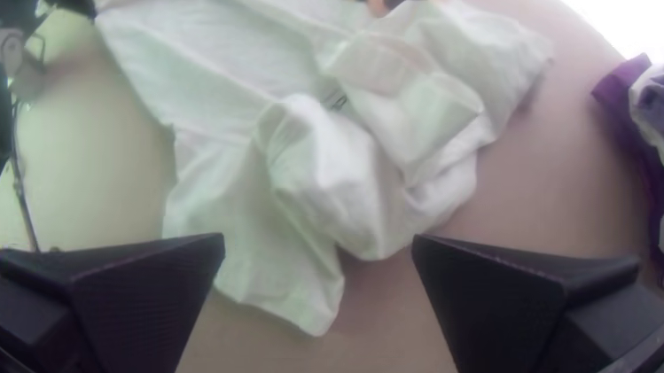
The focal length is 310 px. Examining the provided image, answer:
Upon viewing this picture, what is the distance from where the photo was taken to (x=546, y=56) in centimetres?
21.6

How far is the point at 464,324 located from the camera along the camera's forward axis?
0.242 feet

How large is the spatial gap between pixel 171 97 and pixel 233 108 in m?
0.078

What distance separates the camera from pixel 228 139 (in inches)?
9.88

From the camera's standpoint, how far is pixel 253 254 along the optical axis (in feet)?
0.660

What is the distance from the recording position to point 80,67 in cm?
30.7

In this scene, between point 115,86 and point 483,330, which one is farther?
point 115,86

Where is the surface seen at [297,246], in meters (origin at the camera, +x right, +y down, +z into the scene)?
(-0.023, 0.041, 0.204)

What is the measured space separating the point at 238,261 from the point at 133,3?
439 millimetres

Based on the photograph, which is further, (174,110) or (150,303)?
(174,110)

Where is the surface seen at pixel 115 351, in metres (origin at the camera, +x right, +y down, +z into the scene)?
(-0.046, 0.037, 0.046)

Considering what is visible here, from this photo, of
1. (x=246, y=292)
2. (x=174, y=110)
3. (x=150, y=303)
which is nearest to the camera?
(x=150, y=303)

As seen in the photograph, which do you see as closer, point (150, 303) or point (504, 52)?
point (150, 303)

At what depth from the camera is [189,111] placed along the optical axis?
0.876 ft

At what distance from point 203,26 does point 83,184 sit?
231 millimetres

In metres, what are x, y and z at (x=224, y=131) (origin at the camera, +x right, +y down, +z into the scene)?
(-0.095, -0.048, 0.256)

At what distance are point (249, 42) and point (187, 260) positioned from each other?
27.2cm

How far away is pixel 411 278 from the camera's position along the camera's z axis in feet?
0.710

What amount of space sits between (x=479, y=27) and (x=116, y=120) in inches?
15.18

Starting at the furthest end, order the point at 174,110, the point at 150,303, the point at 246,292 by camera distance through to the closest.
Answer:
the point at 174,110 → the point at 246,292 → the point at 150,303

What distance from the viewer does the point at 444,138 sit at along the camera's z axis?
174 mm

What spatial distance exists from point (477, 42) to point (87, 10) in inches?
21.69

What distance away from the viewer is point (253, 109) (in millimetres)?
262
